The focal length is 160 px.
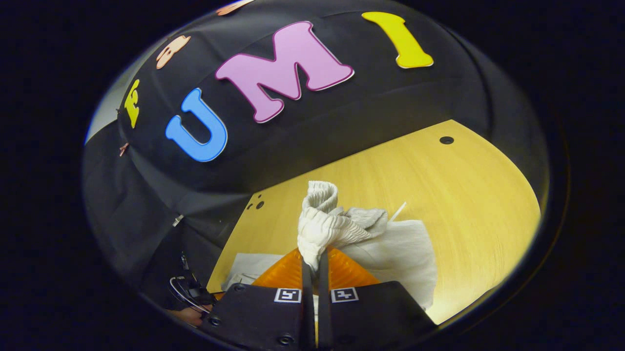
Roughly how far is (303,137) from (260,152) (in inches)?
6.92

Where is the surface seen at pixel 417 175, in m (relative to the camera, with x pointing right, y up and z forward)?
(0.289, 0.012, 0.366)

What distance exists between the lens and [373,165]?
511 mm

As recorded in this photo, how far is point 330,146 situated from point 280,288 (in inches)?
21.12

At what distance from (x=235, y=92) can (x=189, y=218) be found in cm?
88.9

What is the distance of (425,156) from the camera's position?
39.7cm

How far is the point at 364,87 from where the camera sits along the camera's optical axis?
37.8cm

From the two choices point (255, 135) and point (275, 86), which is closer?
point (275, 86)

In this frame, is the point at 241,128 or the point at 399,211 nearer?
the point at 399,211

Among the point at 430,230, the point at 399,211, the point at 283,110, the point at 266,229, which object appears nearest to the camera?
the point at 430,230

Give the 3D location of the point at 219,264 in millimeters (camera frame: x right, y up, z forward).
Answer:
(-427, -441, 519)

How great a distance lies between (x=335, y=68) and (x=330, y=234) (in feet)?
1.502

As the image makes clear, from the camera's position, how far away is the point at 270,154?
1.846 ft

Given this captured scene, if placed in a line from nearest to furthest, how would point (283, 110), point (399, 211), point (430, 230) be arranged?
point (430, 230), point (399, 211), point (283, 110)

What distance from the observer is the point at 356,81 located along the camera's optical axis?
0.364 meters

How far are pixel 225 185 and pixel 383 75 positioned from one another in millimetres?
819

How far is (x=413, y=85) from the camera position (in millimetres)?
352

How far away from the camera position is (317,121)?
1.542ft

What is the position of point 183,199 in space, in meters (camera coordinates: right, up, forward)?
(-0.777, -0.134, 0.693)

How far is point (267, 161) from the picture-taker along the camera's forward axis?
58.4cm

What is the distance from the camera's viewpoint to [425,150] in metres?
0.413

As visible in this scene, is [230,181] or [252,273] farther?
[230,181]

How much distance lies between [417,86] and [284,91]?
0.444 m
